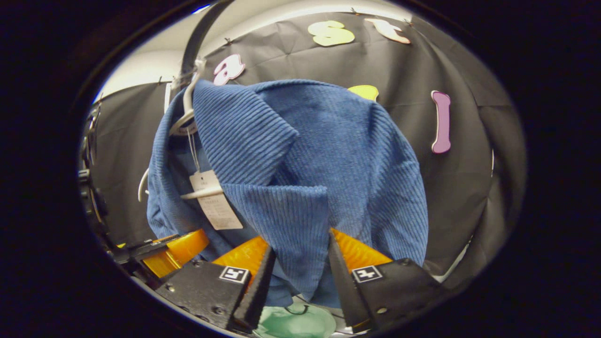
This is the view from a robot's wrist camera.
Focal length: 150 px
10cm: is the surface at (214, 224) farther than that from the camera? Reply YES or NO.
YES

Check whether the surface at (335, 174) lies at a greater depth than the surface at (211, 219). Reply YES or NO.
NO

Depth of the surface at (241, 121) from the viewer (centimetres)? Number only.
8.6

